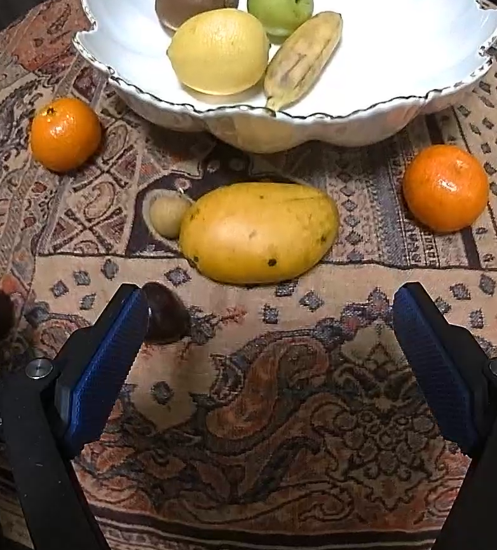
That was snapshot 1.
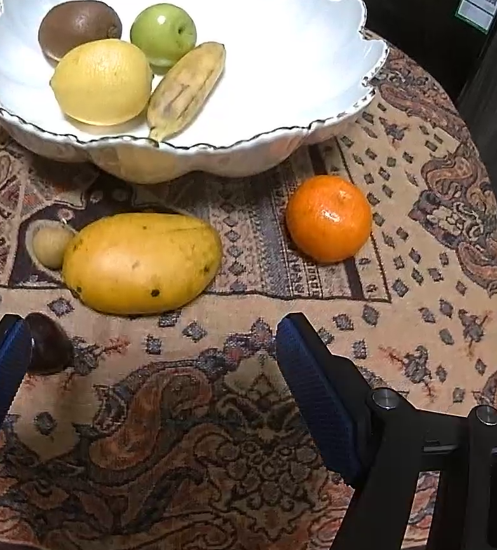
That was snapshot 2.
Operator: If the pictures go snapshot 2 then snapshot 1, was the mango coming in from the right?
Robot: no
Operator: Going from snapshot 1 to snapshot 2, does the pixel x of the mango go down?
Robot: yes
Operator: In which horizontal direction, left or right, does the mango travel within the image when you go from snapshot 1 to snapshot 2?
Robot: left
